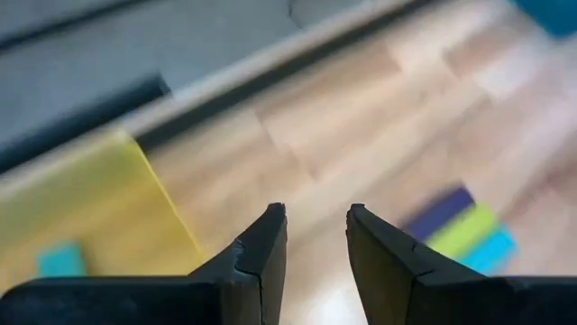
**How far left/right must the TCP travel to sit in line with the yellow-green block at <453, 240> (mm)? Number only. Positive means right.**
134

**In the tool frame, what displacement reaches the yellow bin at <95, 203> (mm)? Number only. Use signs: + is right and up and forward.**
-171, -55, 115

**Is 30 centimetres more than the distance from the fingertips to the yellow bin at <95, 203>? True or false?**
True

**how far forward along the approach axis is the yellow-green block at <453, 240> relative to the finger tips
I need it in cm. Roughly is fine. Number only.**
12

